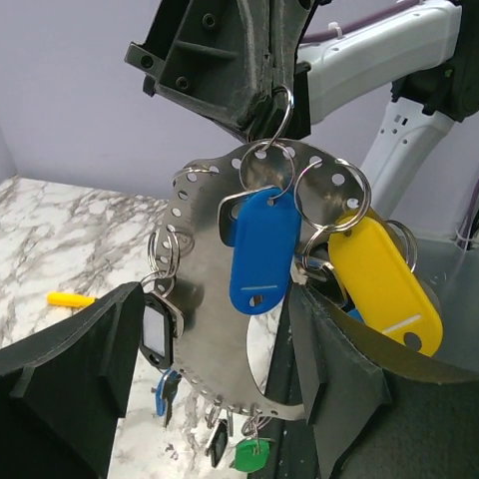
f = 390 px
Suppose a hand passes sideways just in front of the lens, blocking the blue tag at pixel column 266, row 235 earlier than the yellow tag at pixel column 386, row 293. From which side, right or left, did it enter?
left

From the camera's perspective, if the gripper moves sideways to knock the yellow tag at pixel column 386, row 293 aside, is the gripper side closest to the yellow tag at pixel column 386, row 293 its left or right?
right

